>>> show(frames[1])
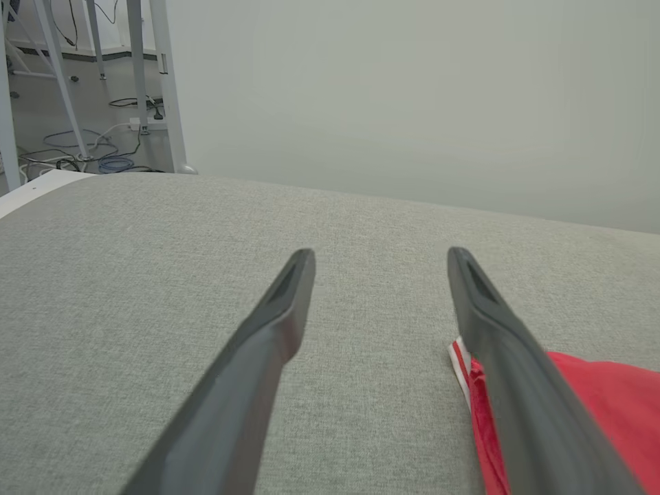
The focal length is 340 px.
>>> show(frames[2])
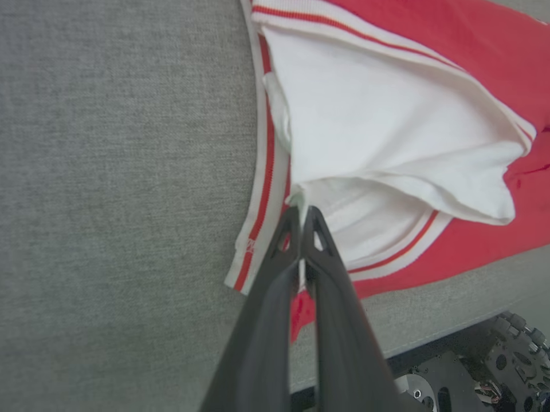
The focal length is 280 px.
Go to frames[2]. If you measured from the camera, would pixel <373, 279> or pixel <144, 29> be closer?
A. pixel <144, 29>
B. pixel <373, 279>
A.
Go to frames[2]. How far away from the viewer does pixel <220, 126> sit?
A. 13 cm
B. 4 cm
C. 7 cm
A.
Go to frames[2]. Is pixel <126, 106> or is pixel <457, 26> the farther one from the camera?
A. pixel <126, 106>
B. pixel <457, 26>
B.
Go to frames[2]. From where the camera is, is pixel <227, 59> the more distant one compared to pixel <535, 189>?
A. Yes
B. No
B.
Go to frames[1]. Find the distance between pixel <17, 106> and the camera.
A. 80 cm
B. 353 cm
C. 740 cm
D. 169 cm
D.
